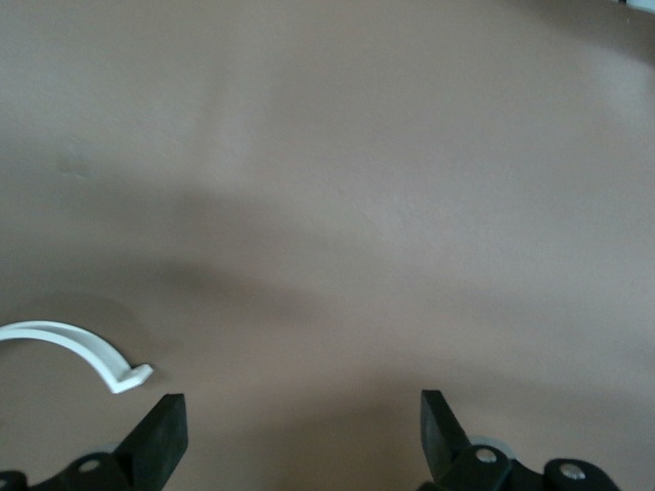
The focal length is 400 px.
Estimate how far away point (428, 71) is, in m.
0.354
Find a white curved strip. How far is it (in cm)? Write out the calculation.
Position in the image: (73, 348)
Edge pixels: (15, 323), (145, 382)
Size in pixels = sqrt((145 - 15)^2 + (382 - 323)^2) = 143 px
Real size ≈ 12.1 cm
Depth = focal length * real size / size in pixels = 400 * 12.1 / 143 = 33.8 cm
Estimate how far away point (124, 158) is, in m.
0.334
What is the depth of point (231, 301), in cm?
36.0
